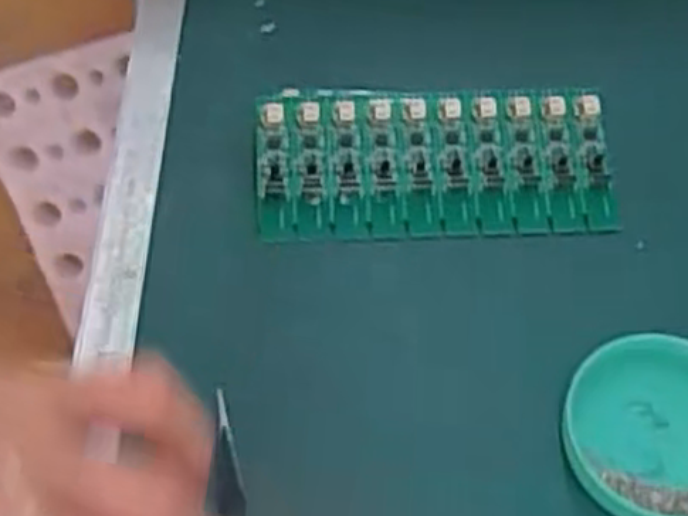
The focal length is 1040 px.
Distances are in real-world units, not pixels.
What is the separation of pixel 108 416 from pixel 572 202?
214mm

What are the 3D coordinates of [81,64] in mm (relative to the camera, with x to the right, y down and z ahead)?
(-263, -195, 1055)

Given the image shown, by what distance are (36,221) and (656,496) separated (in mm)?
916

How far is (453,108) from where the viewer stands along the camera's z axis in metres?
0.408

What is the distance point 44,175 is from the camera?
110.4cm

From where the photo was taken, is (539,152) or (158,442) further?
(539,152)

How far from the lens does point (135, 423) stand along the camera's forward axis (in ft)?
0.824

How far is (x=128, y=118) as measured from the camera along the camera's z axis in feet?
1.386

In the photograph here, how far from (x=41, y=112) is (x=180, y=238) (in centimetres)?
73.4

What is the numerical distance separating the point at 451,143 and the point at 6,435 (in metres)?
0.219

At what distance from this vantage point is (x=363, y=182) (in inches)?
15.69

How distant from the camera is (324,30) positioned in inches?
21.05

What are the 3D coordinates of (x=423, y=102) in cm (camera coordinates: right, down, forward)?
(3.2, -6.2, 40.8)

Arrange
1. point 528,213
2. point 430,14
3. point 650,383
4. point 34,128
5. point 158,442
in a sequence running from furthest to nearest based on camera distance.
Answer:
point 34,128 → point 430,14 → point 528,213 → point 650,383 → point 158,442

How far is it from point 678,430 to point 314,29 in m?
0.289

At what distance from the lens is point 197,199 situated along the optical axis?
0.410m

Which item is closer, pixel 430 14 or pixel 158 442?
pixel 158 442

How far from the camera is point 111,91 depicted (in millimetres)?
1063

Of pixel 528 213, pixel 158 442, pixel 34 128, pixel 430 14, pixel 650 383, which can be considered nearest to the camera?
pixel 158 442

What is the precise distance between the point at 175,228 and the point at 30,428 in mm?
167

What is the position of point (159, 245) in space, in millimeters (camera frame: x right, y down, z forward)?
(-70, -5, 401)

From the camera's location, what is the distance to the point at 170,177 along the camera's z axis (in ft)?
1.368

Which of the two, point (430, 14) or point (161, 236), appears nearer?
point (161, 236)
